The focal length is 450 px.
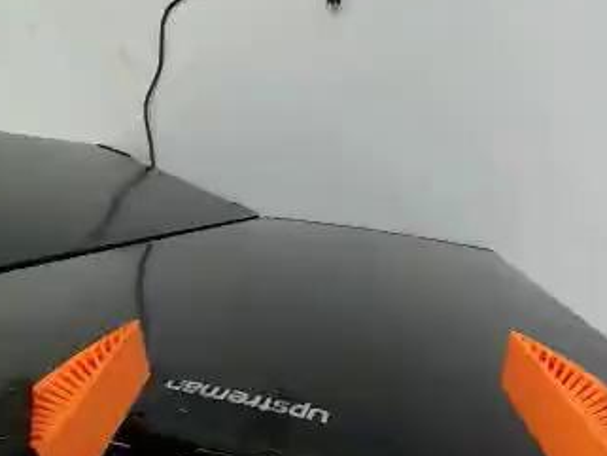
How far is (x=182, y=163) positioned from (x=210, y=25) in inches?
11.72

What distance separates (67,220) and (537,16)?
34.02 inches

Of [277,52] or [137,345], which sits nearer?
[137,345]

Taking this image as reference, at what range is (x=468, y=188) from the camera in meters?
0.886

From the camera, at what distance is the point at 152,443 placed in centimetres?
16.0

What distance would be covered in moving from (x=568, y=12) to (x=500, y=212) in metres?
0.391

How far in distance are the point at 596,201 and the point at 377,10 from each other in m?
0.565

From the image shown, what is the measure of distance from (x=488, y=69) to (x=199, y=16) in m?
0.606

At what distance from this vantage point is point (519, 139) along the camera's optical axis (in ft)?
2.825

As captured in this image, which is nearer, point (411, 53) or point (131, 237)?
point (131, 237)

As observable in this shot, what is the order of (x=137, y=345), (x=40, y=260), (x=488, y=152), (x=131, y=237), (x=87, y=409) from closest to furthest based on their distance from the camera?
1. (x=87, y=409)
2. (x=137, y=345)
3. (x=40, y=260)
4. (x=131, y=237)
5. (x=488, y=152)

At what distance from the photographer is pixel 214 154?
1004mm

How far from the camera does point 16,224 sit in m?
0.429

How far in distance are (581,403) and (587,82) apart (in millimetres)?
891

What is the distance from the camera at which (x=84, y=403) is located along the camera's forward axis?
0.448ft

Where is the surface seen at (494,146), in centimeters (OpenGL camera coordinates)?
(37.4, 15.7, -87.1)

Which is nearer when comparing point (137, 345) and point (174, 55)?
point (137, 345)

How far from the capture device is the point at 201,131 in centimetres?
100.7

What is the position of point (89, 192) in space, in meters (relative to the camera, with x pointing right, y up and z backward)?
(-0.288, 0.047, -0.631)

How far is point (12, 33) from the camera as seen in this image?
43.27 inches

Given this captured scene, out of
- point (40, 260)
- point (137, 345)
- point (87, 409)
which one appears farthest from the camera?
point (40, 260)

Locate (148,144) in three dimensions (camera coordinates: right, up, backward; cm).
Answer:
(-34.5, 18.3, -103.9)

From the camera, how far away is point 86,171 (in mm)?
727
